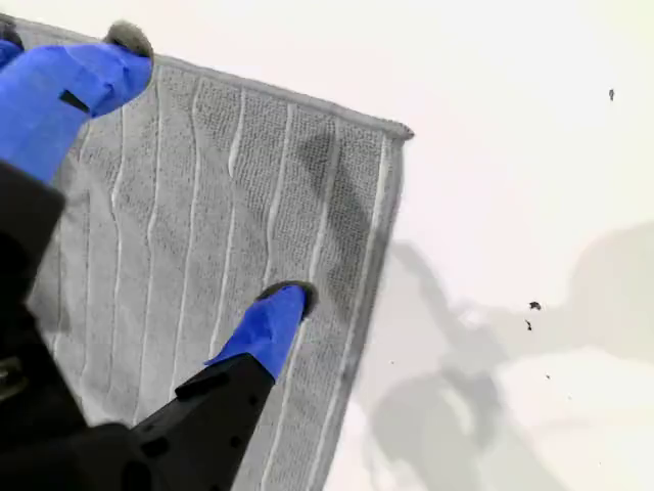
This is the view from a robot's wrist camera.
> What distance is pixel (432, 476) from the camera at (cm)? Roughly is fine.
It's about 20 cm away.
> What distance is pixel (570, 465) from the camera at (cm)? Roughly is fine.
It's about 17 cm away.
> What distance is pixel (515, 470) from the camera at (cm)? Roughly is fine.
It's about 18 cm away.
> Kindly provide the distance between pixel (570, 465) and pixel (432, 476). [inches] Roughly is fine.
Around 2 in.
